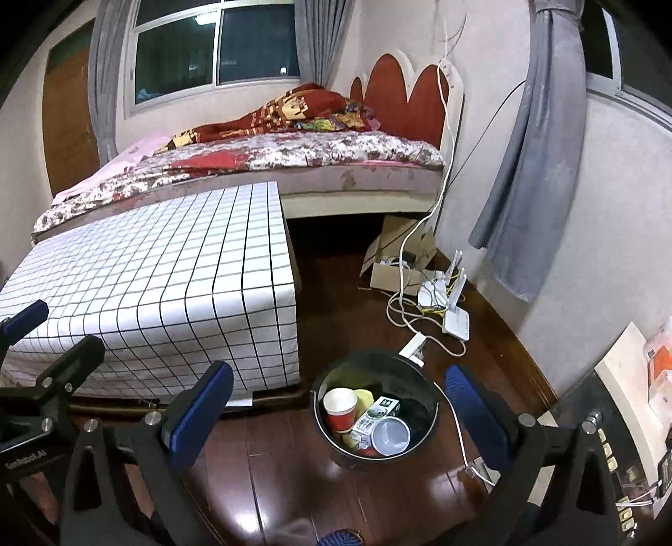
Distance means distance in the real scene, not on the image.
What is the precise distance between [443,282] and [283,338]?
855 millimetres

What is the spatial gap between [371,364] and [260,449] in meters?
0.366

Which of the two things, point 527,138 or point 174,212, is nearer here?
point 527,138

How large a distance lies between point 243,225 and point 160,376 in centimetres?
36.1

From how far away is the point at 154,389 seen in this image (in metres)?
0.431

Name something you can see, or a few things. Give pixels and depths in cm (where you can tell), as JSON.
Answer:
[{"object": "clear plastic cup", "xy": [391, 437]}, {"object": "black trash bin", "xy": [424, 380], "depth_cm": 47.5}, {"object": "cardboard box", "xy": [395, 261]}, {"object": "cabinet", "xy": [618, 403]}]

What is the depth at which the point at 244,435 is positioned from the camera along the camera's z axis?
1.867 feet

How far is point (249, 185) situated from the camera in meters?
0.730

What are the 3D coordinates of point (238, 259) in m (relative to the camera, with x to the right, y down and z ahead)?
(-0.169, -0.050, 0.412)

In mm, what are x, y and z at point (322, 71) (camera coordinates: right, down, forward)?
(-139, -1834, 1592)

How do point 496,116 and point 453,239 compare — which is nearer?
point 496,116

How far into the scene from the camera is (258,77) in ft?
5.193

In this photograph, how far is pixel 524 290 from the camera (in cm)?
55.6

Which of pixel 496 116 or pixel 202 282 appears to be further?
pixel 496 116

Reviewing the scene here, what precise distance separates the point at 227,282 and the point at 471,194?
97.3 centimetres

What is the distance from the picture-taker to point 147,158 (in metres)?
1.046

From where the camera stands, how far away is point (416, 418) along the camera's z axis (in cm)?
50.5

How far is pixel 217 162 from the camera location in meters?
0.740
